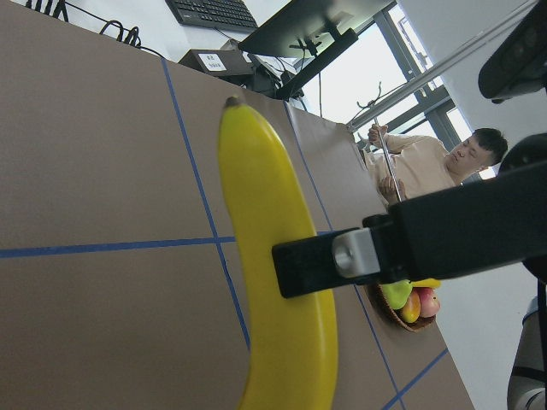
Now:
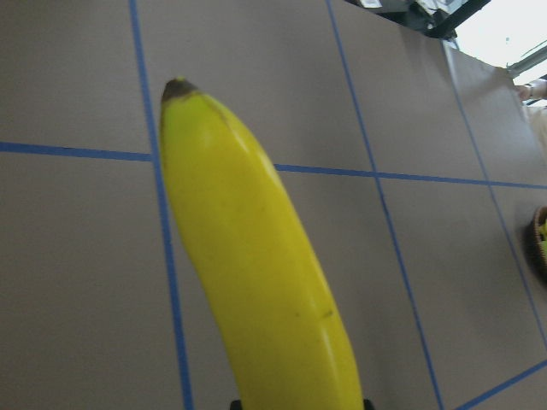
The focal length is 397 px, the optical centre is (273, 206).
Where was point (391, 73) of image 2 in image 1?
hidden
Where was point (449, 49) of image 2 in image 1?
[293, 110]
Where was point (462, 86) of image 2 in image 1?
[306, 143]
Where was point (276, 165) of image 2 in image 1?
[97, 244]
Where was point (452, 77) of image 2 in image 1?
[296, 135]
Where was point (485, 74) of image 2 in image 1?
[327, 131]
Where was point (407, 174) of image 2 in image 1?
hidden
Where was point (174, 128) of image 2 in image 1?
moved
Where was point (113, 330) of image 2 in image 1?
out of view
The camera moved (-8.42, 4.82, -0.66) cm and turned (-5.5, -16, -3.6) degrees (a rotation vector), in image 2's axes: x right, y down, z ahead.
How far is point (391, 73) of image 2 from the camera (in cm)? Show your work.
In image 1: hidden, so can't triangulate
Depth ~ 84.4 cm
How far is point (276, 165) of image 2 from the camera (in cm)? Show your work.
In image 1: (97, 244)
Lens distortion: small
Without the rotation = (97, 244) rotated by (5.5, 16, 3.6) degrees = (218, 197)
Shift in x = 218 - 276 = -58 px
Pixels from centre = 218 - 273 = -55 px
Depth = (focal length * move right - pixels from centre * move ahead) / shift = (397 * (-8.42) - (-55) * (-0.66)) / (-58) = (-3342.74 - 36.3) / (-58) = -3379.04 / (-58) = 58.3 cm
